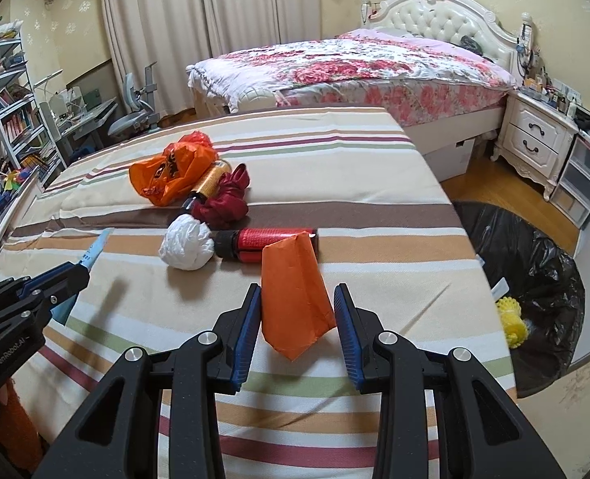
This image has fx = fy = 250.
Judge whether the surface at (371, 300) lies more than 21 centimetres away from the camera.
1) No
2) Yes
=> 1
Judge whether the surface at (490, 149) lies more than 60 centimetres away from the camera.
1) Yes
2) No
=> 1
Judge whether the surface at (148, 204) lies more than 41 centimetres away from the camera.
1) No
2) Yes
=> 1
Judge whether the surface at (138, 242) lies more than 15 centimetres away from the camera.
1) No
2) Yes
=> 2
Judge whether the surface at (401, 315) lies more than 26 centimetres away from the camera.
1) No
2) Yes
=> 1
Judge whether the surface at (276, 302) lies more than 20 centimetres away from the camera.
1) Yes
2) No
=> 2
